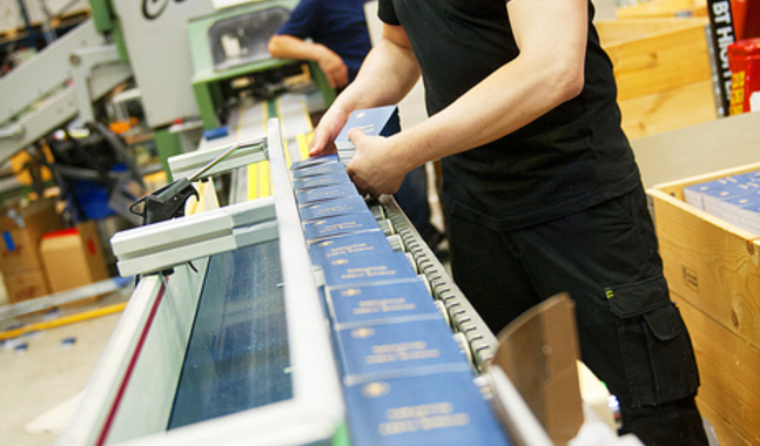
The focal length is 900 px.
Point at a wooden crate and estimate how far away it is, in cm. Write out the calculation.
Position in the image: (660, 72)
Edge pixels: (637, 19), (683, 126)
Span in the image = sqrt((683 - 637)^2 + (126 - 19)^2) = 116 px
Actual span: about 39.6 cm
Distance = focal length * actual span / span in the image = 900 * 39.6 / 116 = 307.2 cm
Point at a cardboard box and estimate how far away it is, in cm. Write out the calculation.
Position in the image: (73, 257)
Edge pixels: (51, 291), (96, 229)
Span in the image = sqrt((96 - 51)^2 + (291 - 229)^2) = 77 px
Actual span: about 40.9 cm
Distance = focal length * actual span / span in the image = 900 * 40.9 / 77 = 478.1 cm
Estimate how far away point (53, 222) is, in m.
5.082
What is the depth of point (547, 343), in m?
1.367
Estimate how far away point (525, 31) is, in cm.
179.1
